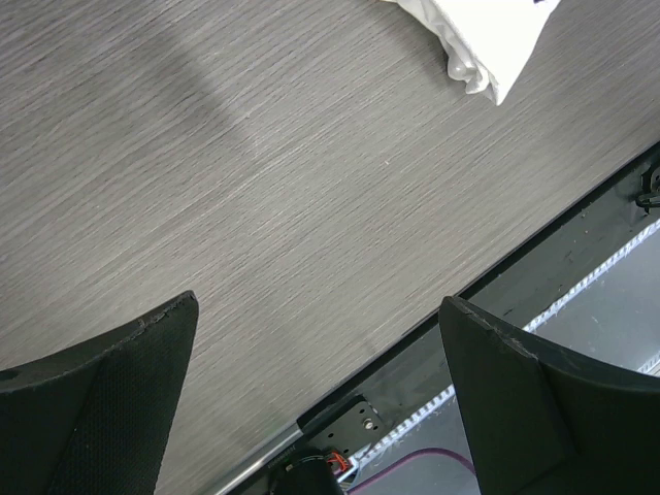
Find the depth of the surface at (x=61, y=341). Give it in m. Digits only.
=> 0.262
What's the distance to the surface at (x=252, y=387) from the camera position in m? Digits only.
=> 0.351
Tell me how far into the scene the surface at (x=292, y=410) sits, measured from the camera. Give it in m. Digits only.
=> 0.387
